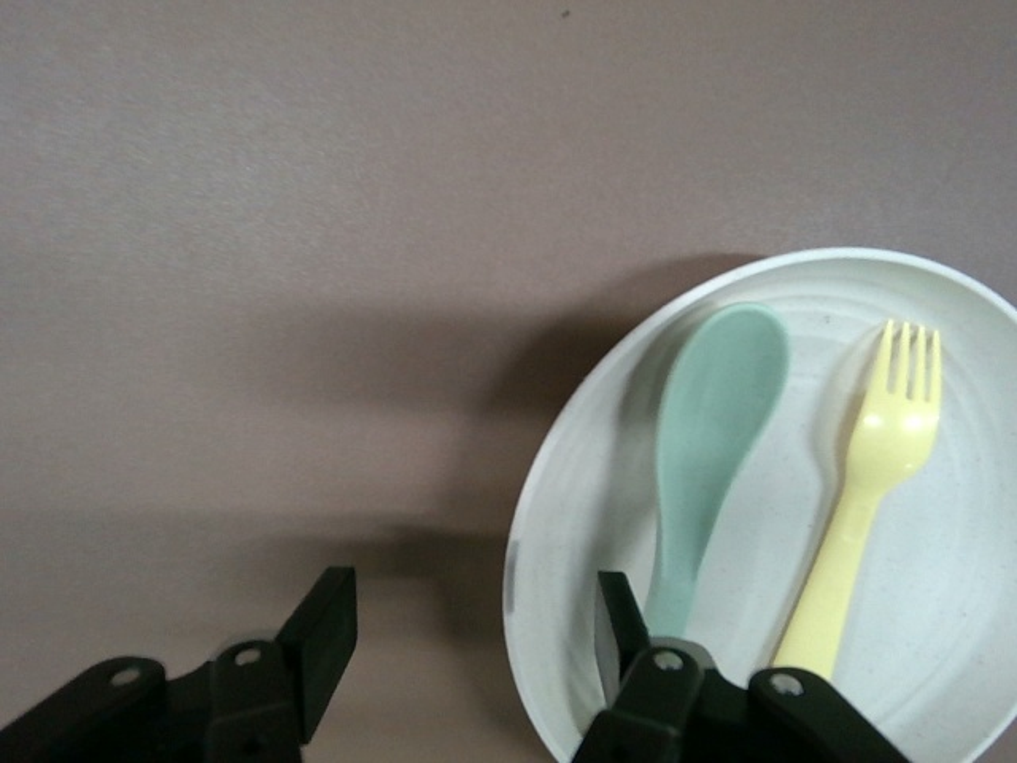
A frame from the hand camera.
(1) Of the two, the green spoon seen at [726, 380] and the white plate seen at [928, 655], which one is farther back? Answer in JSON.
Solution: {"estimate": "white plate"}
